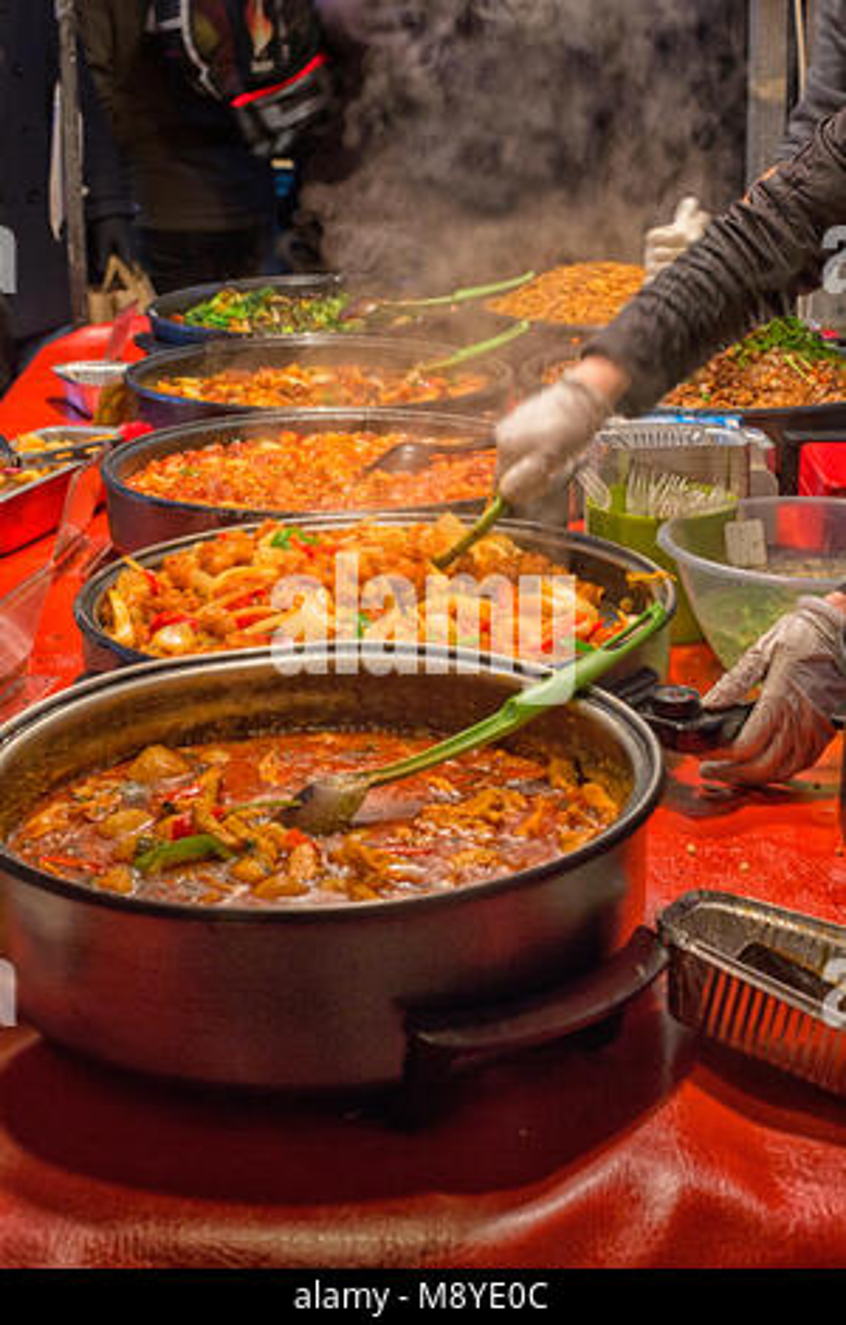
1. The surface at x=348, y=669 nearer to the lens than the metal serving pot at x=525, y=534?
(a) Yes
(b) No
a
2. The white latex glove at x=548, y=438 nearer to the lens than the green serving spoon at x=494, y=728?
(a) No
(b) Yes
a
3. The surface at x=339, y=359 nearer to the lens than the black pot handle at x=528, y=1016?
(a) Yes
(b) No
b
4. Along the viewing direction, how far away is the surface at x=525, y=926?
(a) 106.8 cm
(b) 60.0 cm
a
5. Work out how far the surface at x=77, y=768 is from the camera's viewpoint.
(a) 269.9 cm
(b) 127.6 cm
b
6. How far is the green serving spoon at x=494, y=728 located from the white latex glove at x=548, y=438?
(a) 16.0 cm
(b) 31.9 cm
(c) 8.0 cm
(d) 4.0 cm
b
